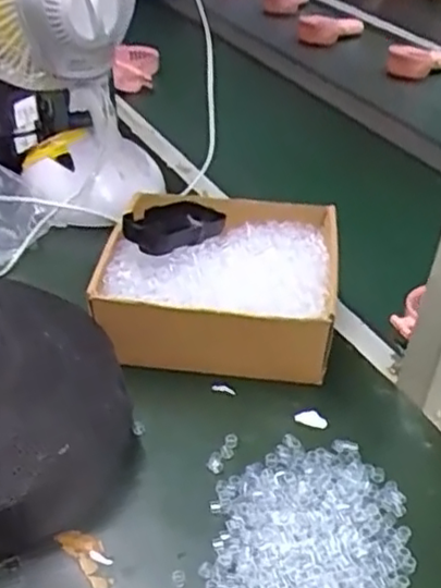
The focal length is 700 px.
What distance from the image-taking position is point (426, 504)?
1.616 ft

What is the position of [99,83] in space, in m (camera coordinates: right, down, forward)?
(-0.127, -0.214, 0.778)

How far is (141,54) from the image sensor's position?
132.3cm

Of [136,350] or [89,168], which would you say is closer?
[136,350]

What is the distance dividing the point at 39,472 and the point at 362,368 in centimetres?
29.9

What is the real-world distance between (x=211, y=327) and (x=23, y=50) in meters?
0.41

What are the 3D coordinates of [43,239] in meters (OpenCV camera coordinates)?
(-0.195, -0.057, 0.783)

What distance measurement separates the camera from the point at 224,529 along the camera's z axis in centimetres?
45.9

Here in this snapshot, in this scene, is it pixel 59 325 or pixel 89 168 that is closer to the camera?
pixel 59 325

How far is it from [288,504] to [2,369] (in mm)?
225

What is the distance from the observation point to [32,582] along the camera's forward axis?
428mm

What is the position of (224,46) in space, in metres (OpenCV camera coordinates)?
(0.008, -0.485, 1.515)

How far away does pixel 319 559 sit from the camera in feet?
1.41

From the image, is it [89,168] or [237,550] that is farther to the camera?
[89,168]

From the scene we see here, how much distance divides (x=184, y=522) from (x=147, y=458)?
64 mm

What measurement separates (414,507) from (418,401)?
11.4cm

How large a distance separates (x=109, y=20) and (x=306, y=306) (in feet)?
1.14

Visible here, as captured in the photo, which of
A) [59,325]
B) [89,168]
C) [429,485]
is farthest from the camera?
[89,168]

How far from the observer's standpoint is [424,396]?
0.57 m

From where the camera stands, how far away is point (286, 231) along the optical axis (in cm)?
70.2

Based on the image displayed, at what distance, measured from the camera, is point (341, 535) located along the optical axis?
449 mm

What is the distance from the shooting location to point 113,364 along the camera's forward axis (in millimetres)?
543

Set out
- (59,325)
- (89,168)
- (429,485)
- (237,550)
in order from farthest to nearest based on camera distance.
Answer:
(89,168) → (59,325) → (429,485) → (237,550)
